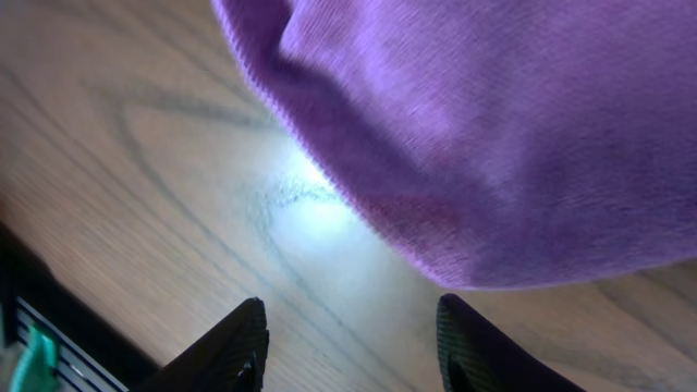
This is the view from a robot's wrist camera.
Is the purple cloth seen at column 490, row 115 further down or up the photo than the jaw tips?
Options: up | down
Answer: up
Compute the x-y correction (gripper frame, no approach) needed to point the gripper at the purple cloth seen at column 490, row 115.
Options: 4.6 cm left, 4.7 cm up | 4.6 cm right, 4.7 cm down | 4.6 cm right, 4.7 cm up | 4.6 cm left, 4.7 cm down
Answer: 4.6 cm right, 4.7 cm up
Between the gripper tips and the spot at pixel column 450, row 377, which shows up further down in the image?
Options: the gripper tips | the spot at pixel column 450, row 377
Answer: the spot at pixel column 450, row 377
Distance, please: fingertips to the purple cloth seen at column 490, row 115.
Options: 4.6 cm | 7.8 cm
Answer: 7.8 cm
